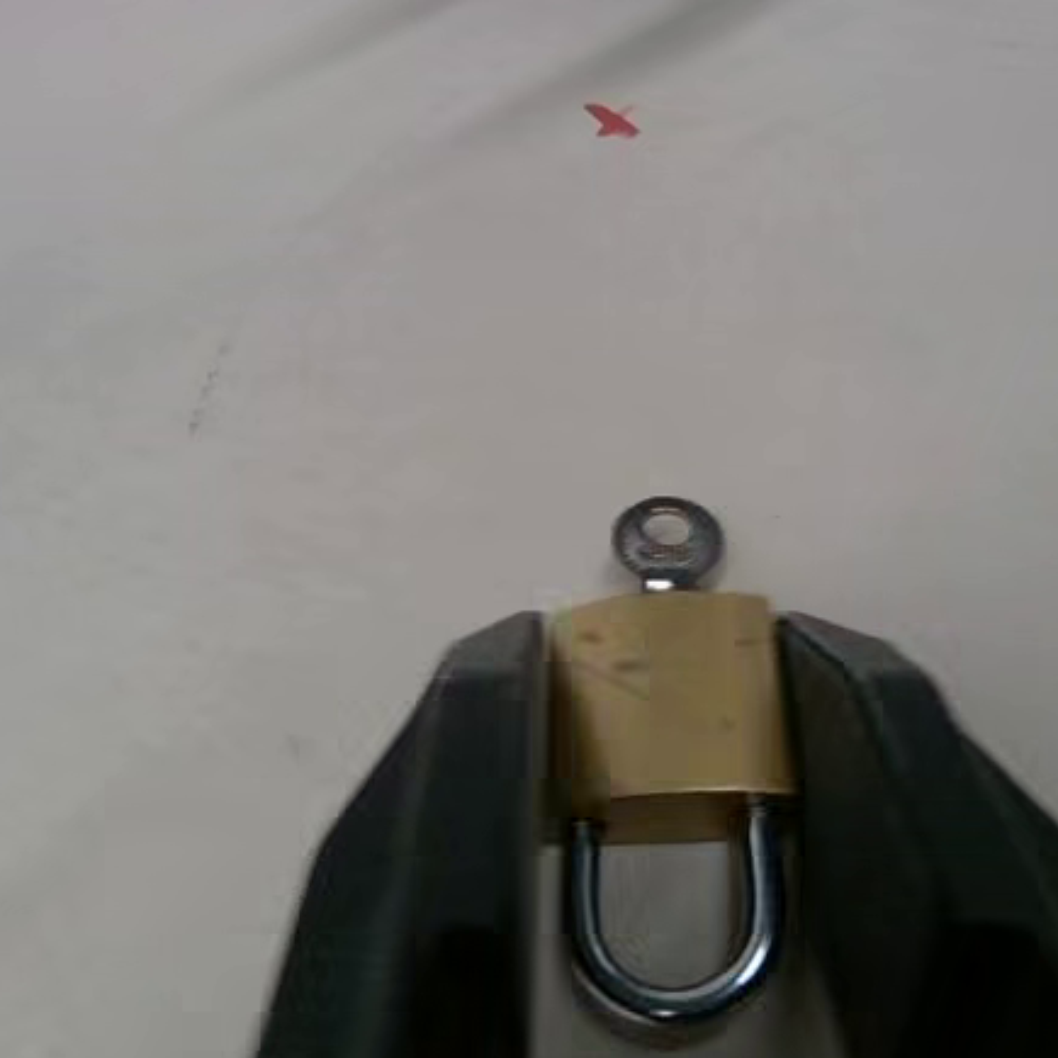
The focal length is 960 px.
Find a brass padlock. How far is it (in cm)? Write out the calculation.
Location: (672, 735)
Edges: (650, 498), (693, 1019)
Size in pixels = √((693 − 650)² + (1019 − 498)²) = 523 px
True size ≈ 5.4 cm
Distance = focal length × true size / size in pixels = 960 × 5.4 / 523 = 9.9 cm
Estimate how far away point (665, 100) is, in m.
0.174
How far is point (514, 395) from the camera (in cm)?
13.1
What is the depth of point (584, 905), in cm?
8.9
